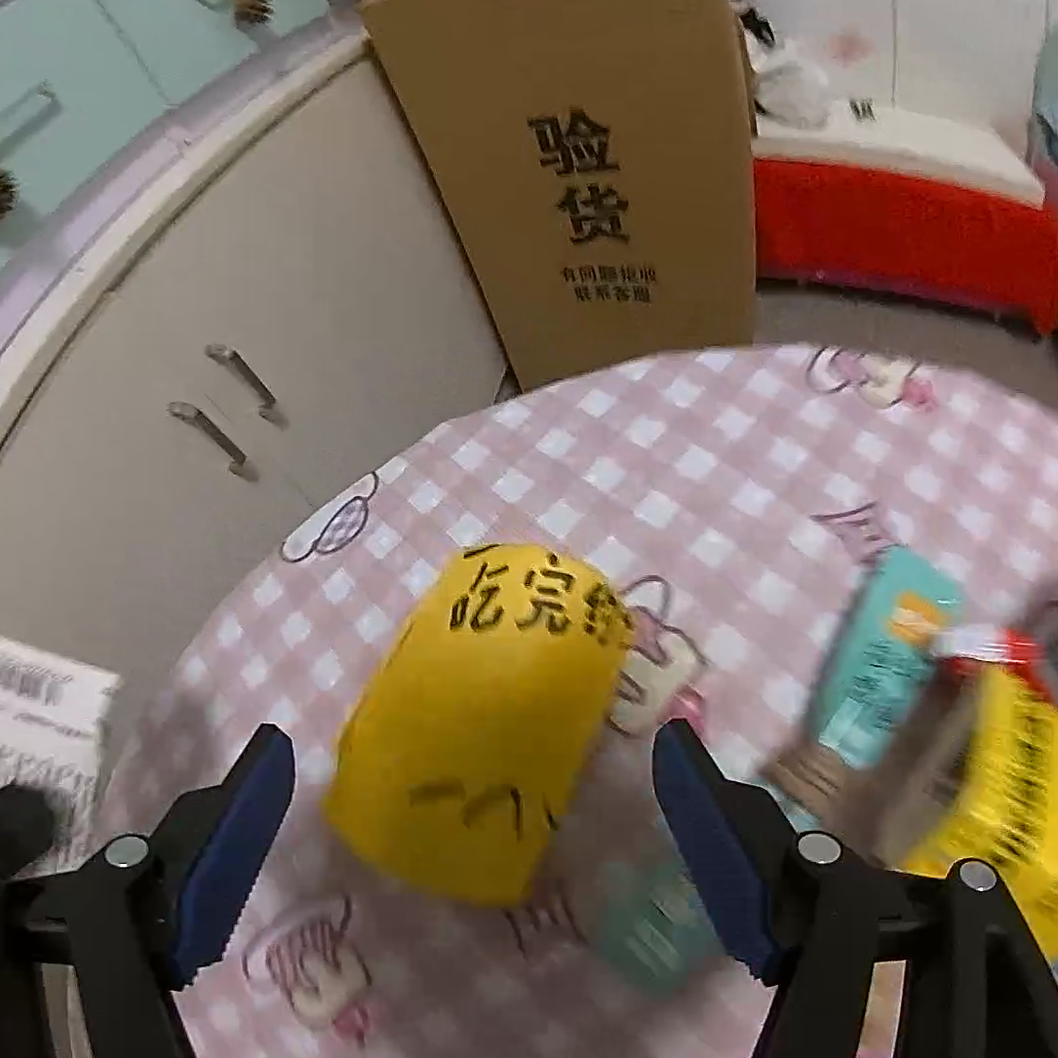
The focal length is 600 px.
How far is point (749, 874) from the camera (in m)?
0.07
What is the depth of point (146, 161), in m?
0.46
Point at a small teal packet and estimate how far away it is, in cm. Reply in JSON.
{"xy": [651, 924], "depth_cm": 14.2}
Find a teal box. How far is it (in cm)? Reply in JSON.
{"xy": [879, 655], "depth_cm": 13.7}
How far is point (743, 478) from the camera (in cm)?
19.2
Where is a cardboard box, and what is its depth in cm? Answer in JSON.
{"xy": [588, 169], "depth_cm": 65.8}
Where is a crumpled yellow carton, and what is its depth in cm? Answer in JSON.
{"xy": [480, 724], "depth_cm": 13.6}
